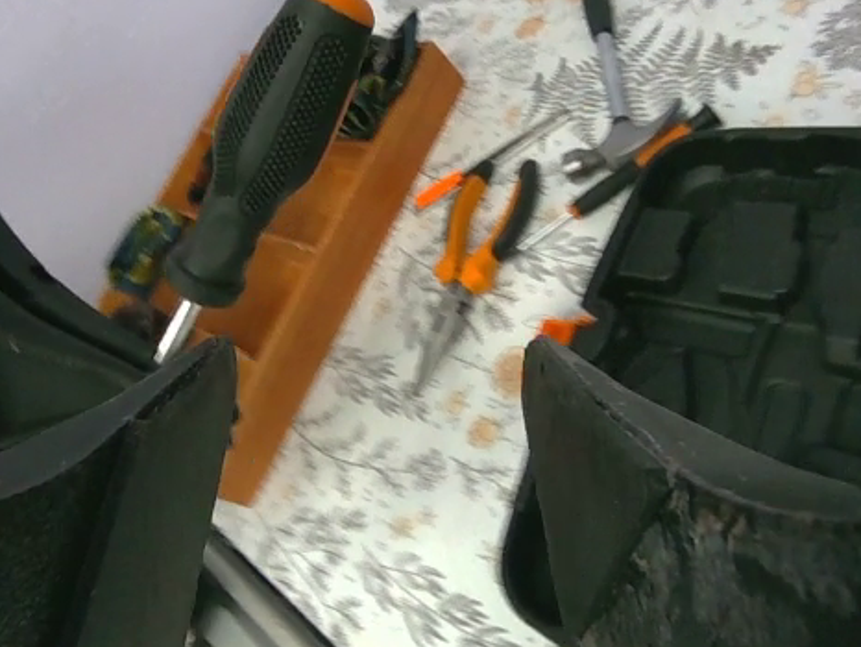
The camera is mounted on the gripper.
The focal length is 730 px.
- Which side of the image centre has room free of the tool case at <773, 294>, left or right?
= left
- Would cropping away the right half of this picture keep the part of the tool case at <773, 294> in view?
= no
